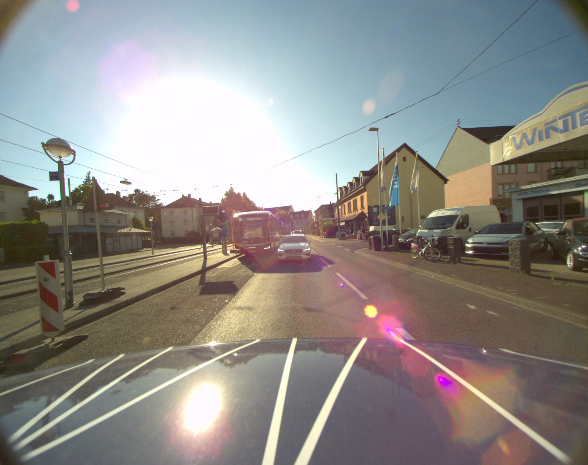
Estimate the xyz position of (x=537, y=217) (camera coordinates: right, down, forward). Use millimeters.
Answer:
(17980, -1308, 15320)

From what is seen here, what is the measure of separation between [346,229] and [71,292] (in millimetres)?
37109

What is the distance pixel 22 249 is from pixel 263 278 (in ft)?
78.8

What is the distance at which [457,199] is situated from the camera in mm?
35221

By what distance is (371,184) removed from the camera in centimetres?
2871

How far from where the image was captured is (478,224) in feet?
35.9

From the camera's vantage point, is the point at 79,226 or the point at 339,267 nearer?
the point at 339,267

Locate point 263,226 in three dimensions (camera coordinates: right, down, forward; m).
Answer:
(-2.15, -0.60, 14.23)

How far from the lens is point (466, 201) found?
3350cm

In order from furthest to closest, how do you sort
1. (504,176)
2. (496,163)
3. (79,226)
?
(504,176), (79,226), (496,163)

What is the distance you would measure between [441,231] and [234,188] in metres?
54.5

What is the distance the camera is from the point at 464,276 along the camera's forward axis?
22.1ft

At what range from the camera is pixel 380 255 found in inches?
485

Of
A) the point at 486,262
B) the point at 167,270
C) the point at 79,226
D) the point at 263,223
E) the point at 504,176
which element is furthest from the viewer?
the point at 504,176

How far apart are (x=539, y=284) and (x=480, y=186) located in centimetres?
3462

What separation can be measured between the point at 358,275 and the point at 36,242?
94.5 ft

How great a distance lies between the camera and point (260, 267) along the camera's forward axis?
34.0 ft

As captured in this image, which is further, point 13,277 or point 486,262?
point 13,277

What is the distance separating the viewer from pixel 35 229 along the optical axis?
1910 cm

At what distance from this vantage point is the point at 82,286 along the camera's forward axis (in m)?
8.10

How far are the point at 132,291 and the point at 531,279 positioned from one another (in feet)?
38.3

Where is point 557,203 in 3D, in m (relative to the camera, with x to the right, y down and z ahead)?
(18.10, -2.13, 14.25)

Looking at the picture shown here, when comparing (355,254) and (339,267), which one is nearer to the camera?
(339,267)
